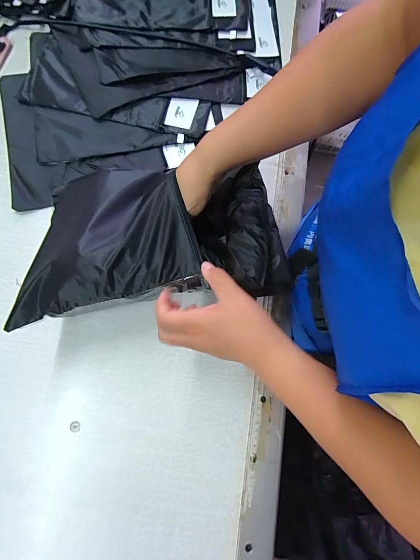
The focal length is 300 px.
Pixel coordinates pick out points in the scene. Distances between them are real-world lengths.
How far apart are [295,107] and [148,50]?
0.392 m

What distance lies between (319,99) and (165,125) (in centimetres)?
29.6

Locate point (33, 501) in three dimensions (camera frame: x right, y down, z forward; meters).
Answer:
(-0.233, 0.290, 0.400)

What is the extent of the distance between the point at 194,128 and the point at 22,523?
0.625 m

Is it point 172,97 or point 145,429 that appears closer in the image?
point 145,429

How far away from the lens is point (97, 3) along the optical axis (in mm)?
539

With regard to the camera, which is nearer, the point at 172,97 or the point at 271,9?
the point at 172,97

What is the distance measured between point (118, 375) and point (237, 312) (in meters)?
0.237

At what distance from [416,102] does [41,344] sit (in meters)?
0.490

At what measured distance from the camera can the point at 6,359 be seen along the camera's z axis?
43.0 centimetres

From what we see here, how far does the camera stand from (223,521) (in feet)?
1.328

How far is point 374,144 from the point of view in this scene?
0.191 meters

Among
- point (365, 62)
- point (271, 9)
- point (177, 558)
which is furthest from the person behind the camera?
point (271, 9)

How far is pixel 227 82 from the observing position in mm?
537

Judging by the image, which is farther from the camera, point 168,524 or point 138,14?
point 138,14

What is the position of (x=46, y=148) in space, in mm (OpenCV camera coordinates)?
(-272, -219, 493)

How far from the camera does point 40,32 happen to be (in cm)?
53.9

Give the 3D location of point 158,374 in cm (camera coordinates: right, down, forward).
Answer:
(-7.5, 13.6, 43.5)

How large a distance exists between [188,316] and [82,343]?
0.227 m

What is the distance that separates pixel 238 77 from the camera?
54.3 cm

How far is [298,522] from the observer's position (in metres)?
0.927

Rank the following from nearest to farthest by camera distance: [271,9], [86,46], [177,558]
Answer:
[177,558]
[86,46]
[271,9]

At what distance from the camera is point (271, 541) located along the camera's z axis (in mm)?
402
